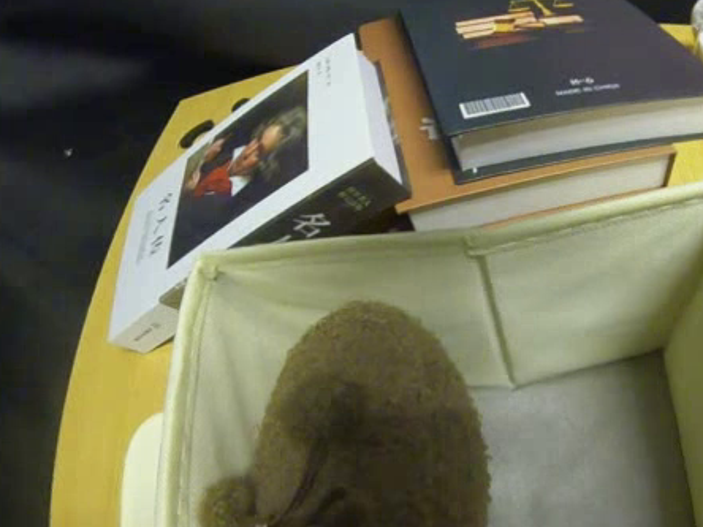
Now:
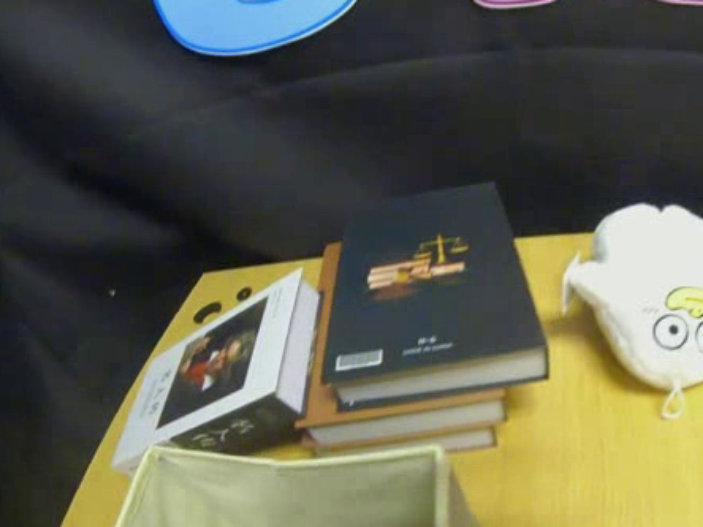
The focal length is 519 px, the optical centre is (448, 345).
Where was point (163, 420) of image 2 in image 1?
[178, 251]
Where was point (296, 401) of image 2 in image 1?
[396, 174]
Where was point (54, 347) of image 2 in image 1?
[9, 233]
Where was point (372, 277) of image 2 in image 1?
[463, 29]
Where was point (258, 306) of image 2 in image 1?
[294, 83]
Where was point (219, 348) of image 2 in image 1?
[245, 143]
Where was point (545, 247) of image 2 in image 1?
hidden
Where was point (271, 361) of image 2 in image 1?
[351, 125]
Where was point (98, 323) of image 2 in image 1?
[57, 192]
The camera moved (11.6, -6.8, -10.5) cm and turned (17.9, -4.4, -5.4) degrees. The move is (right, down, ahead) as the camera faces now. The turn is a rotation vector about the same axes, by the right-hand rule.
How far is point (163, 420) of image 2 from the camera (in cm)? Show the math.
Same point in image 1: (178, 251)
Lens distortion: too large to triangulate
Depth ≈ 43.7 cm
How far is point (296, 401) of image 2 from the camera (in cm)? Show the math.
Same point in image 1: (396, 174)
Lens distortion: too large to triangulate
Depth ≈ 38.3 cm
